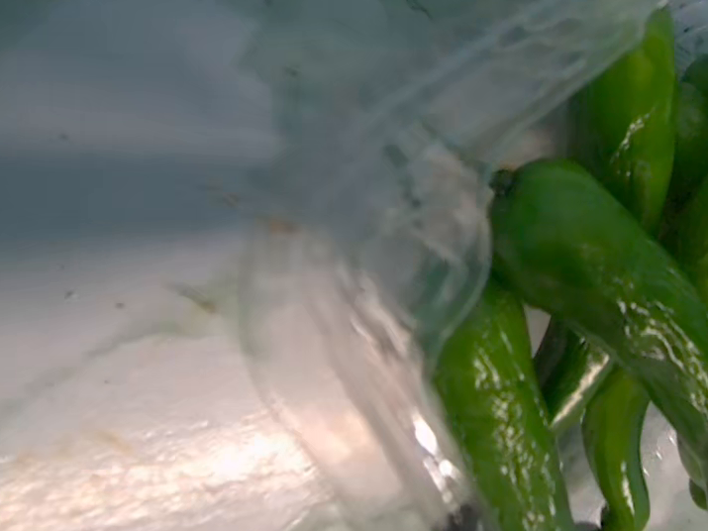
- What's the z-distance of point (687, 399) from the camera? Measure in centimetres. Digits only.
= 11.2
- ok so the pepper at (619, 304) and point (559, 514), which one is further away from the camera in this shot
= point (559, 514)
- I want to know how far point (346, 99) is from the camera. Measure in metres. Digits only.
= 0.122
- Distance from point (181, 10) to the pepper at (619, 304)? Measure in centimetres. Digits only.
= 8.2
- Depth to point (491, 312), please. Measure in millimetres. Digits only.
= 120
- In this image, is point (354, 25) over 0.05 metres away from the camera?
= yep
